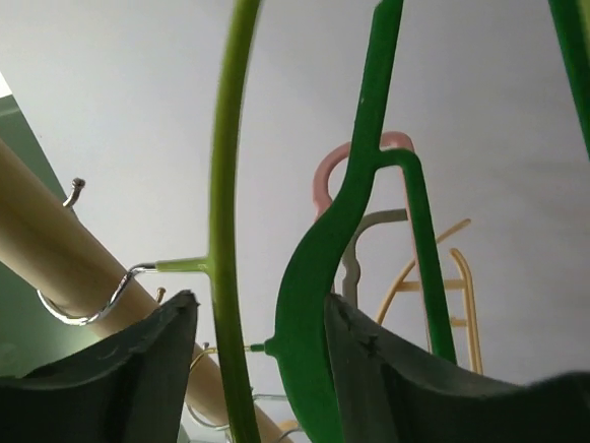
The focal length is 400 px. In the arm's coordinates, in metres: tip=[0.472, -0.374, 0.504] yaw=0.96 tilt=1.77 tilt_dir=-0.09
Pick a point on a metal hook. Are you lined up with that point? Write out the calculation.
Metal hook: pixel (56, 309)
Spot straight below the gripper: (261, 298)
Gap right in the image ≈ -0.023 m
Gap up in the image ≈ 0.005 m (measured in the arm's xy plane; from this camera angle, the point appears below the landing spot)
Image right, in the arm's axes = (cos(yaw), sin(yaw)) = (cos(0.96), sin(0.96)) = (0.574, 0.819)
Image up, in the arm's axes = (-sin(yaw), cos(yaw)) = (-0.819, 0.574)
Move = gap right · image right + gap up · image up = -0.023 · (0.574, 0.819) + 0.005 · (-0.819, 0.574) = (-0.017, -0.016) m
Target = tip + move = (0.472, -0.374) + (-0.017, -0.016) = (0.455, -0.390) m
Distance to move = √((-0.017)² + (-0.016)²) = 0.023 m
Lined up (within 0.02 m)? 0.023 ≥ 0.02, so no
